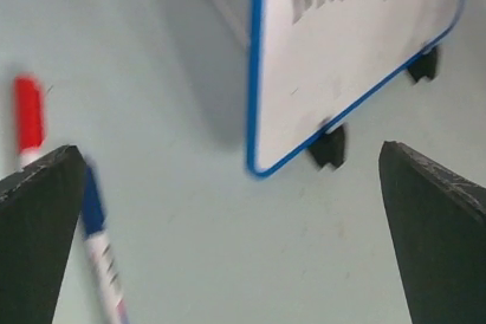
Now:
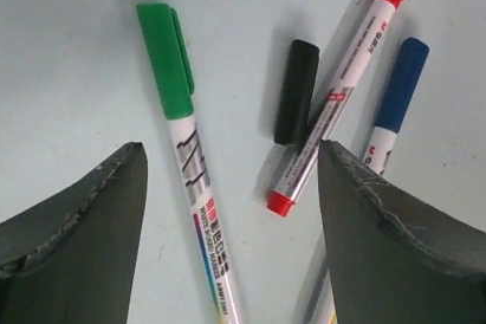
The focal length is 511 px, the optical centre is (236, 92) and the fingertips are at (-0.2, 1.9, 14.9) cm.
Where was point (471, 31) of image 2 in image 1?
[123, 113]
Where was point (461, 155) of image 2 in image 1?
[181, 202]
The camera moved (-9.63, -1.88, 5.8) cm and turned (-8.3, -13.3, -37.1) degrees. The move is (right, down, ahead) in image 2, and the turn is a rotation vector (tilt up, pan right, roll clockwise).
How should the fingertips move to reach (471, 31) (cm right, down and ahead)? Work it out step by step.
Match in image 1: (123, 113)
Lens distortion: small
With the camera's turn undone = (123, 113) rotated by (8.3, 13.3, 37.1) degrees = (268, 9)
Disparity in x = 268 - 471 = -203 px
Pixels from centre = 268 - 236 = 32 px
Depth = (focal length · move right - pixels from centre · move ahead) / disparity = (511 · (-9.63) - 32 · 5.8) / (-203) = (-4920.93 - 185.6) / (-203) = -5106.53 / (-203) = 25.2 cm
Right of the camera = (x - centre x) · depth / focal length = (471 - 236) · 25.2 / 511 = 11.6 cm
Down from the camera = (y - centre y) · depth / focal length = (31 - 92) · 25.2 / 511 = -3.0 cm
Offset = (right, down, depth) - fingertips = (11.6, -3.0, 25.2) - (-0.2, 1.9, 14.9) = (11.8, -4.9, 10.3) cm
Between the fingers? no
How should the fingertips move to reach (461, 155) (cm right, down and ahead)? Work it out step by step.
Match in image 1: (181, 202)
Lens distortion: small
With the camera's turn undone = (181, 202) rotated by (8.3, 13.3, 37.1) degrees = (261, 113)
Disparity in x = 261 - 461 = -200 px
Pixels from centre = 261 - 236 = 25 px
Depth = (focal length · move right - pixels from centre · move ahead) / disparity = (511 · (-9.63) - 25 · 5.8) / (-200) = (-4920.93 - 145) / (-200) = -5065.93 / (-200) = 25.3 cm
Right of the camera = (x - centre x) · depth / focal length = (461 - 236) · 25.3 / 511 = 11.1 cm
Down from the camera = (y - centre y) · depth / focal length = (155 - 92) · 25.3 / 511 = 3.1 cm
Offset = (right, down, depth) - fingertips = (11.1, 3.1, 25.3) - (-0.2, 1.9, 14.9) = (11.3, 1.2, 10.4) cm
Between the fingers? no
